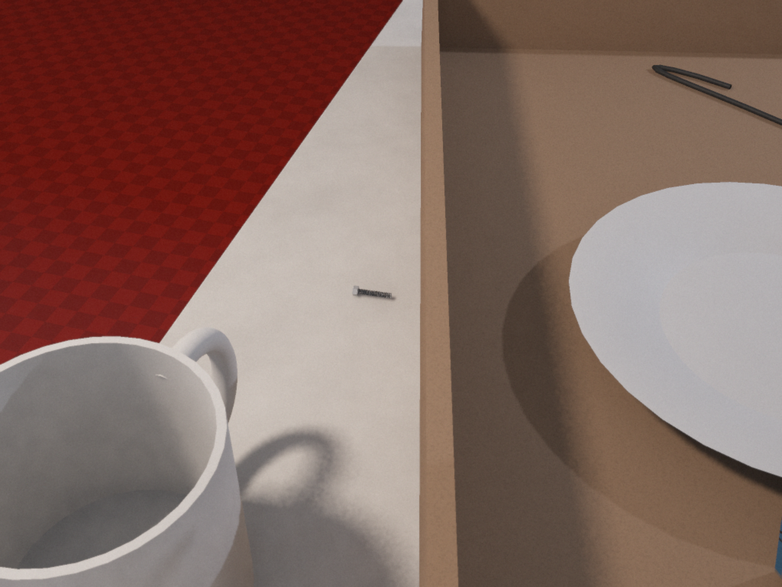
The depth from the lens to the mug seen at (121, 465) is 324 mm.
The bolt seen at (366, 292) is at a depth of 431 mm.
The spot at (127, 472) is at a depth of 327 mm.
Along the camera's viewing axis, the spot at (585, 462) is 349 mm out.
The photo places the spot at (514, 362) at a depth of 393 mm.
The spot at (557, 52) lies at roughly 653 mm from the camera.
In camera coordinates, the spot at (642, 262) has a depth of 436 mm.
